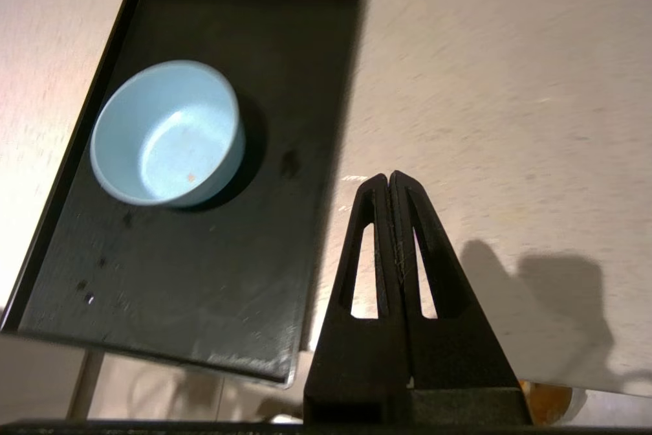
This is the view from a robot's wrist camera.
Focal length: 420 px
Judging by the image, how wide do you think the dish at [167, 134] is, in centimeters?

13.3 cm

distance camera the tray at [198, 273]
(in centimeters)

33.2 cm

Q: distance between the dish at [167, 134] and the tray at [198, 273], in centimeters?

13.6 cm

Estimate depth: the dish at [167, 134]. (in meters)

0.378 m

